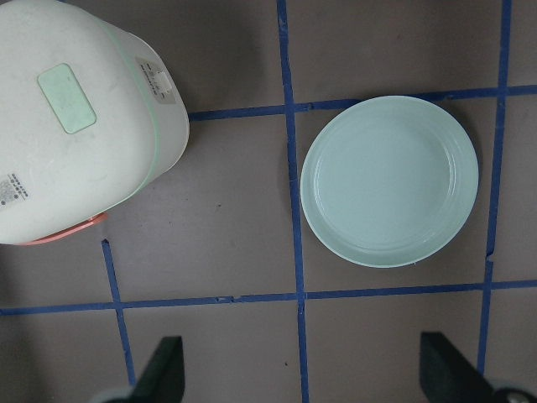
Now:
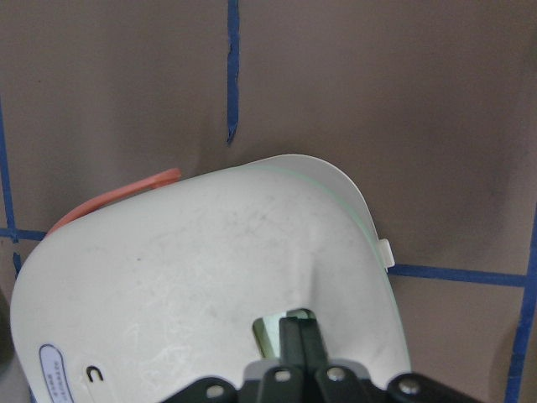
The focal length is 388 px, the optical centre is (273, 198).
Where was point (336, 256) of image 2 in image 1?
[76, 32]
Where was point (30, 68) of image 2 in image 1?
out of view
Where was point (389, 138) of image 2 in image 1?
[178, 18]
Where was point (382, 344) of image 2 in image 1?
[113, 82]
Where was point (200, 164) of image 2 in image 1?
hidden
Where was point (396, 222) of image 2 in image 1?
[195, 80]
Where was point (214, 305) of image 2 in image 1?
[13, 72]
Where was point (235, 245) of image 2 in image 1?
[18, 33]
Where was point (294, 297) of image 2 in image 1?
[56, 58]
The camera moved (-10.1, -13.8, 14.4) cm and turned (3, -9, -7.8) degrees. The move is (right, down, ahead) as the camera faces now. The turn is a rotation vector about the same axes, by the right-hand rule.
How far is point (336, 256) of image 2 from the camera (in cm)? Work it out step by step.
In image 1: (76, 32)
Lens distortion: small
Corrected for the turn = (76, 32) rotated by (-3, 9, 7.8) degrees = (171, 45)
Shift in y = 45 - 256 = -211 px
Pixels from centre = 45 - 198 = -153 px
Depth = (focal length × move down - pixels from centre × move ahead) / shift = (388 × (-13.8) - (-153) × 14.4) / (-211) = (-5354.4 - (-2203.2)) / (-211) = -3151.2 / (-211) = 14.9 cm
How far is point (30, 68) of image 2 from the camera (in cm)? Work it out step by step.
In image 1: out of view, so can't triangulate
Depth ≈ 36.2 cm
